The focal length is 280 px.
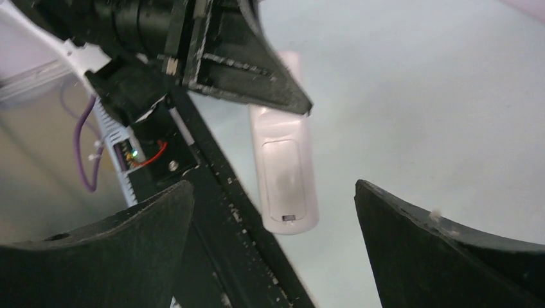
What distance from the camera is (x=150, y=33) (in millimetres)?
206

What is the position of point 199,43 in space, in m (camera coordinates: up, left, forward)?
(0.075, 0.050, 0.184)

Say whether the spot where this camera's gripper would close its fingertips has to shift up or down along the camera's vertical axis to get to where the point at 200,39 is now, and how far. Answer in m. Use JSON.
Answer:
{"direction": "up", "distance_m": 0.095}

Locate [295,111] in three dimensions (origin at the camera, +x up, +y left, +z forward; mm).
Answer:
(30, -14, 192)

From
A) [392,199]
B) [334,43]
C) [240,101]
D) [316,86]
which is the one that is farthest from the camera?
[334,43]

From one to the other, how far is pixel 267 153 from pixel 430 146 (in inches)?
13.43

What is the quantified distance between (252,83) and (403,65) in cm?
44.1

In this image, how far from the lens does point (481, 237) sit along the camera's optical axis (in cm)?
7.6

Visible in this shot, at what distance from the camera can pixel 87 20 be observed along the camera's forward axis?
8.53 inches

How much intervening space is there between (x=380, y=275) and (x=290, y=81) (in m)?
0.131

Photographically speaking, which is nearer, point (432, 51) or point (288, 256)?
point (288, 256)

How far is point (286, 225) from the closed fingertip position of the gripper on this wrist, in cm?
6.9

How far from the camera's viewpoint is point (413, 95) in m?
0.487

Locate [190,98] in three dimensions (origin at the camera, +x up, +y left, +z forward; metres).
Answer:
(0.106, 0.157, 0.515)

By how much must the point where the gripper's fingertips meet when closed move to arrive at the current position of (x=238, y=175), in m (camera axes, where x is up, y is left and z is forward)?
(-0.014, 0.056, 0.279)

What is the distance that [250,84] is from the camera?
19.3 centimetres

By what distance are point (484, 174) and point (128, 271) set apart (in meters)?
0.480

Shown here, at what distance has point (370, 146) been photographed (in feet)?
1.443

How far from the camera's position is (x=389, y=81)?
50.7cm

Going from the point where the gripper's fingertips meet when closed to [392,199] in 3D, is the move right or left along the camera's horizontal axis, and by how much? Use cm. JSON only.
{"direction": "right", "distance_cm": 4.8}

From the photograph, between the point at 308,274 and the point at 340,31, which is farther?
the point at 340,31

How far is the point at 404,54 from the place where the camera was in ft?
1.774

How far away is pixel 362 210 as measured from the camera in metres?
0.138

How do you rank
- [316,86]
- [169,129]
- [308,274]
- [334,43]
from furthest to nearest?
1. [334,43]
2. [316,86]
3. [169,129]
4. [308,274]

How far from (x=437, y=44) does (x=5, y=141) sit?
829 millimetres

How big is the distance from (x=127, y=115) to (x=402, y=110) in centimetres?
42.6

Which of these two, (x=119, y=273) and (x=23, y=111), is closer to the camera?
(x=119, y=273)
